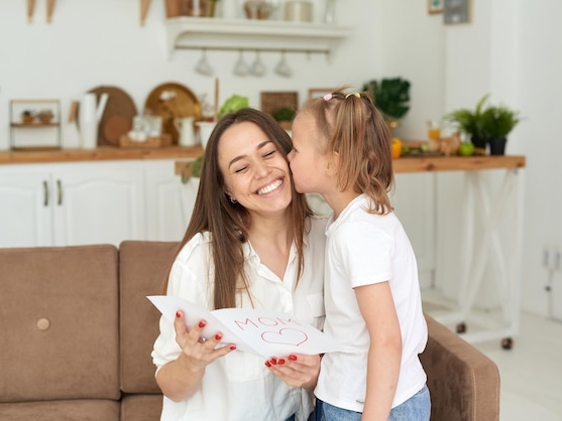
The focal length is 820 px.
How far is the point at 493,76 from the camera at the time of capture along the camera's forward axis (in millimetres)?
4556

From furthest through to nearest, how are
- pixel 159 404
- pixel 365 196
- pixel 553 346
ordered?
pixel 553 346 → pixel 159 404 → pixel 365 196

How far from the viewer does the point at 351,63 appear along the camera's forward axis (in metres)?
5.66

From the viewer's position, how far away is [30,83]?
15.9 feet

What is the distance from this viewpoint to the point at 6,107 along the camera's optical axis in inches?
189

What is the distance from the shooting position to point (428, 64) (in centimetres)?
520

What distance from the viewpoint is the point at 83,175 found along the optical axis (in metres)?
4.47

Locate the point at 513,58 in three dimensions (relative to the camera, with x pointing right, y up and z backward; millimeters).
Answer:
(1295, 848, -4595)

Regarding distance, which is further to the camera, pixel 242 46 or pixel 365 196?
pixel 242 46

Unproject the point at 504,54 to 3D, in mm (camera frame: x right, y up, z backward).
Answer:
(1243, 865, -4568)

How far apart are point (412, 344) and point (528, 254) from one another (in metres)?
3.18

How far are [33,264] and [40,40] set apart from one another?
2.93 meters

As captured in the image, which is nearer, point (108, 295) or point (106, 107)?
point (108, 295)

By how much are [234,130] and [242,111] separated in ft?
0.20

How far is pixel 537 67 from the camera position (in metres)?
4.47

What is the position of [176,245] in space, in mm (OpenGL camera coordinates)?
(-295, -98, -2311)

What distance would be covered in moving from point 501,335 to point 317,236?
7.81ft

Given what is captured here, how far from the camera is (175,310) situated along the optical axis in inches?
61.9

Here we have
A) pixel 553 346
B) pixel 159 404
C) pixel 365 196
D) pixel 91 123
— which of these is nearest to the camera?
pixel 365 196

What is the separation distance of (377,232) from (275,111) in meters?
3.82

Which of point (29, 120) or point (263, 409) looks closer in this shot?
point (263, 409)

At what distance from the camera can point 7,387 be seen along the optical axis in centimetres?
218

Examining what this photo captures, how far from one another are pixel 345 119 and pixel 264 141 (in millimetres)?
275
